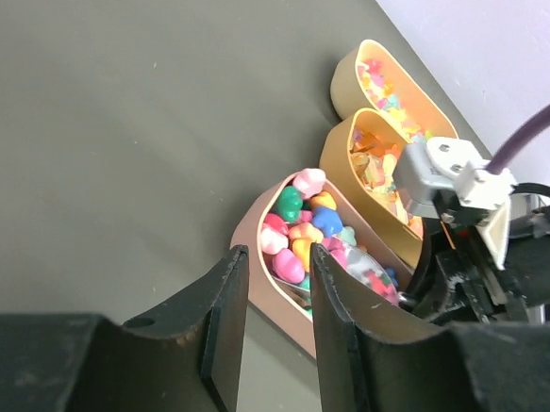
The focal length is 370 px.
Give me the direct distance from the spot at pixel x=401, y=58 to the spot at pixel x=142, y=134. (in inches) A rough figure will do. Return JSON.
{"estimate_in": 17}
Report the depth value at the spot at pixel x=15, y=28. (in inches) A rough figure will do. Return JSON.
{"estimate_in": 8}
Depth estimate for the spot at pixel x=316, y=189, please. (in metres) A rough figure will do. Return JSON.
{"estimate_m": 0.28}
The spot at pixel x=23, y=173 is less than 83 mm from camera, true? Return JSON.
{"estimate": false}
